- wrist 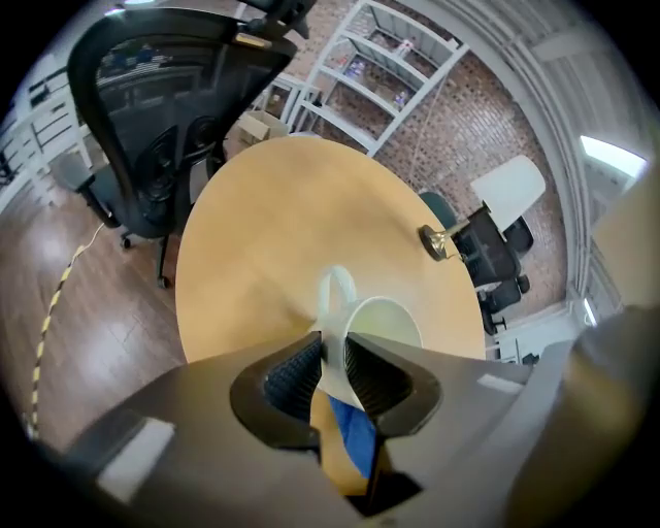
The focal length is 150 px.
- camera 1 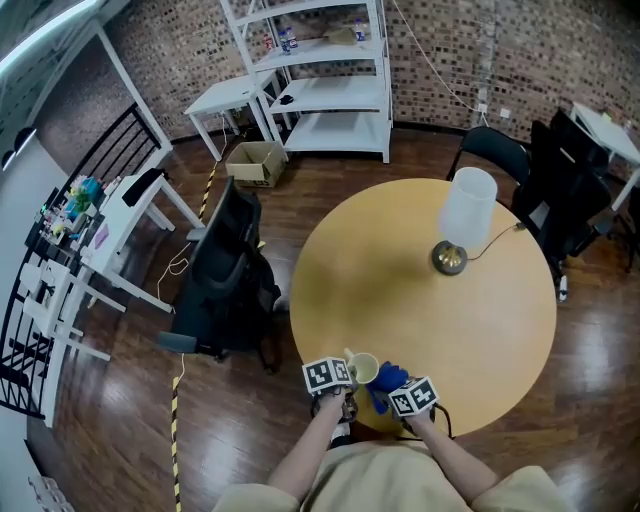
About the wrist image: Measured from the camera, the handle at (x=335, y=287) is 21 cm away.
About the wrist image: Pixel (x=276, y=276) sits 17 cm from the camera.
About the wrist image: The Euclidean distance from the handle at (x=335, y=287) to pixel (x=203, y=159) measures 51 cm.
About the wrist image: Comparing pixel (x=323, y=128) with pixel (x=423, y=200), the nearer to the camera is pixel (x=423, y=200).
